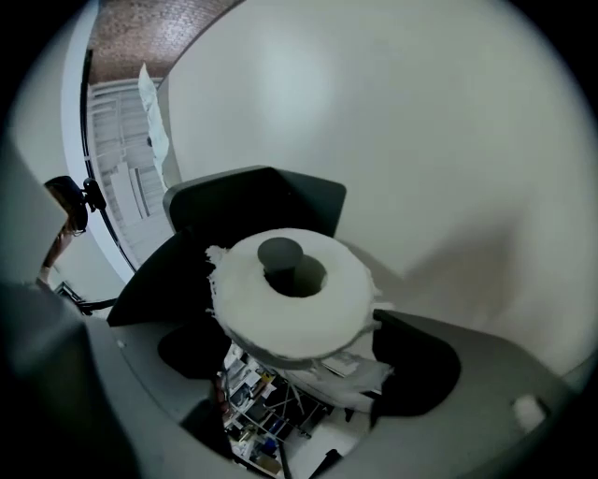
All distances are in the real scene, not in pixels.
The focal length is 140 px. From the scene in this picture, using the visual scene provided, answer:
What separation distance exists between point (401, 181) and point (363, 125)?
0.175ft

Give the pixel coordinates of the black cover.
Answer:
[252, 202]

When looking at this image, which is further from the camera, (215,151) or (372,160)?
(215,151)

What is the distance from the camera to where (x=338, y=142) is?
0.341ft

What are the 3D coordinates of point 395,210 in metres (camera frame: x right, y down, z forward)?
(0.083, -0.025, 0.109)

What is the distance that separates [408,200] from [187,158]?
39.0 cm

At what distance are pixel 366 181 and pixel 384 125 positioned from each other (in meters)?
0.047

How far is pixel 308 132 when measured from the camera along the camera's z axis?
0.111m

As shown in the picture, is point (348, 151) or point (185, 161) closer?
point (348, 151)

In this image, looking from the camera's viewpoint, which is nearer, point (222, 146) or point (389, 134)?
point (389, 134)

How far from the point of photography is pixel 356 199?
12.5 cm

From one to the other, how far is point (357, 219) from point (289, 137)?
106 millimetres

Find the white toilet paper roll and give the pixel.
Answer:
(280, 323)

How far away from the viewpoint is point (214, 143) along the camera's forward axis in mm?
165

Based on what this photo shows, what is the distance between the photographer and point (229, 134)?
142 mm

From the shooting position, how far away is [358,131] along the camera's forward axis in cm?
9.1

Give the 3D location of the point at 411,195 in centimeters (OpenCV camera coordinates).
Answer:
(9.0, -3.5, 9.5)

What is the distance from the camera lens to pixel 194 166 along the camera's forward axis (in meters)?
0.228

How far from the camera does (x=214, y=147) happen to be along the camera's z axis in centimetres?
16.9
